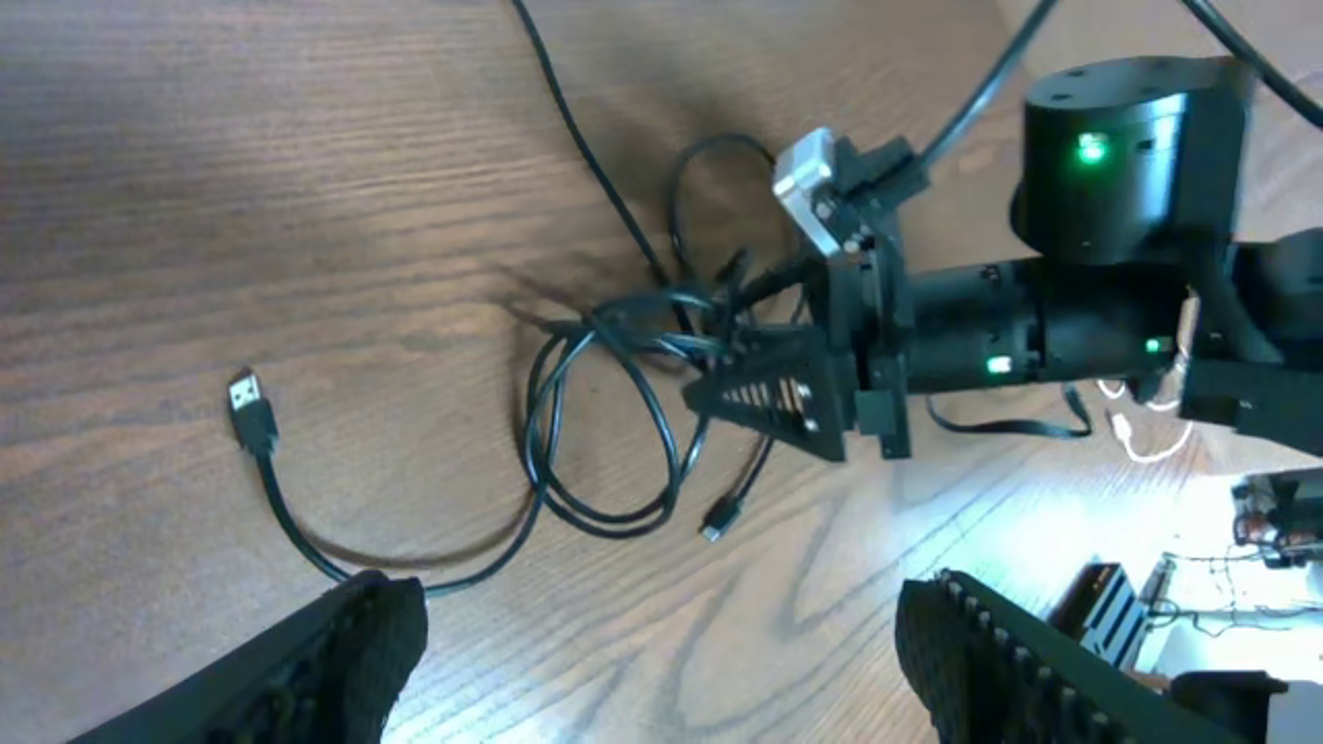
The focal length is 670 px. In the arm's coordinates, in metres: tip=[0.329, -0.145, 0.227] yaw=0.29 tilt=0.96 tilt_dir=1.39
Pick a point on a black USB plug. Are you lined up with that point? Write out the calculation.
Black USB plug: pixel (251, 406)
Spot straight below the gripper: (354, 615)
Offset right in the image ≈ -0.053 m
Offset up in the image ≈ 0.080 m
Image right, in the arm's axes = (cos(yaw), sin(yaw)) = (cos(0.29), sin(0.29)) = (0.958, 0.286)
Image up, in the arm's axes = (-sin(yaw), cos(yaw)) = (-0.286, 0.958)
Move = offset right * image right + offset up * image up = -0.053 * (0.958, 0.286) + 0.080 * (-0.286, 0.958) = (-0.074, 0.061) m
Target = tip + move = (0.329, -0.145) + (-0.074, 0.061) = (0.255, -0.084) m
Length of the move = sqrt((-0.074)^2 + 0.061^2) = 0.096 m
Lined up (within 0.02 m)? 0.096 >= 0.02, so no
